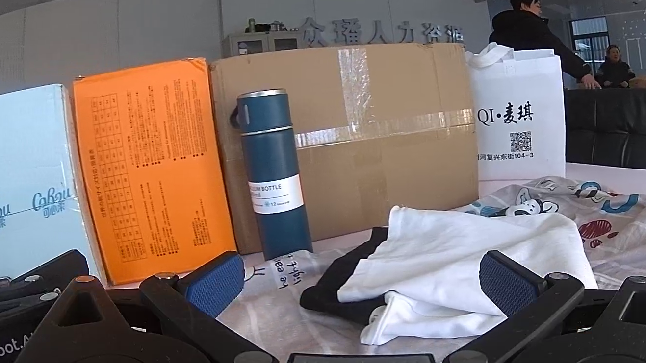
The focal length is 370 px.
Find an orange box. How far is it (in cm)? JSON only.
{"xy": [146, 137], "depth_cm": 43.1}
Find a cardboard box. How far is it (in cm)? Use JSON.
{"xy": [384, 126], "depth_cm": 56.3}
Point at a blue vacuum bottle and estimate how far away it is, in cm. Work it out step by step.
Pixel: (264, 122)
Edges: (248, 177), (298, 169)
Size in the image = sqrt((298 - 248)^2 + (177 - 169)^2) = 51 px
Actual size: about 6.3 cm
Depth = focal length * actual size / size in the image = 370 * 6.3 / 51 = 45.7 cm
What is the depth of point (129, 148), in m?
0.422
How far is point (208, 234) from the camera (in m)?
0.474
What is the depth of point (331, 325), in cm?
29.6
